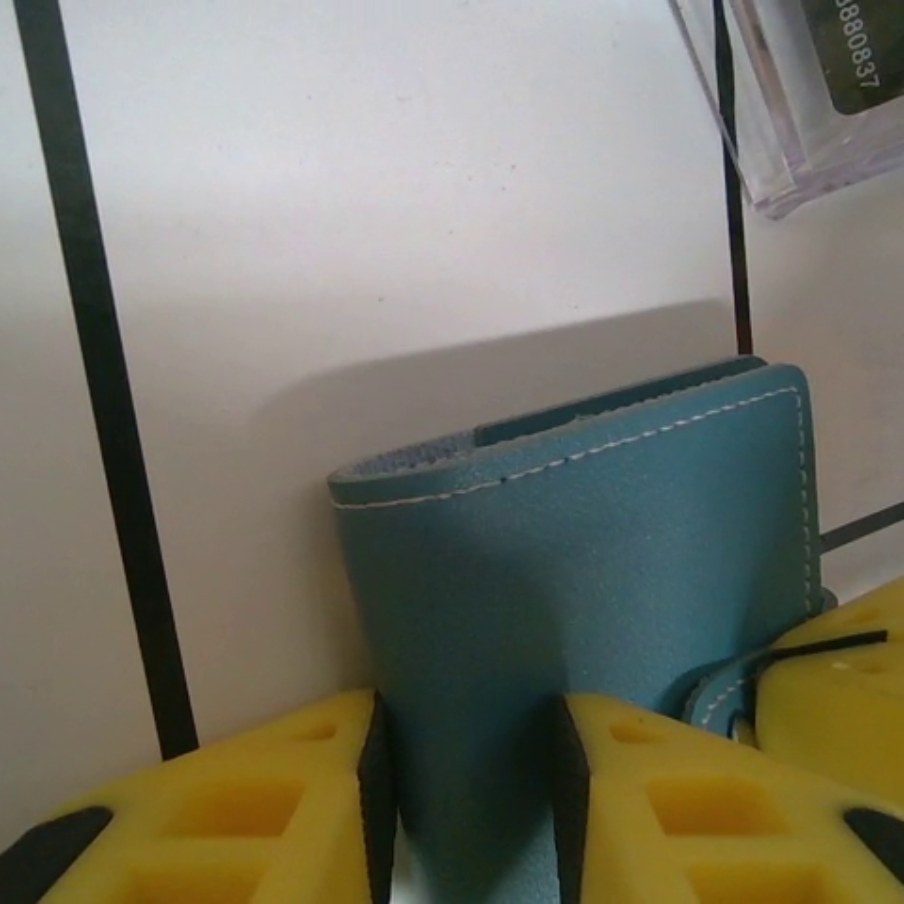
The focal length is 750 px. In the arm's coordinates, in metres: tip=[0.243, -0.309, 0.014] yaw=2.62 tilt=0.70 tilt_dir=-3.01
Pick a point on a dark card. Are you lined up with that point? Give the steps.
Dark card: at (886, 48)
Going straight down, the gripper lands at: (476, 727)
Gap right in the picture ~ 0.069 m
Gap up in the picture ~ 0.097 m
Picture right, in the arm's axes = (cos(yaw), sin(yaw)) = (cos(2.62), sin(2.62)) = (-0.867, 0.498)
Picture up, in the arm's axes = (-sin(yaw), cos(yaw)) = (-0.498, -0.867)
Move = gap right * picture right + gap up * picture up = 0.069 * (-0.867, 0.498) + 0.097 * (-0.498, -0.867) = (-0.108, -0.050) m
Goal = tip + move = (0.243, -0.309) + (-0.108, -0.050) = (0.135, -0.359) m
Length of the move = sqrt((-0.108)**2 + (-0.050)**2) = 0.119 m
Lined up (within 0.02 m)? 0.119 >= 0.02, so no
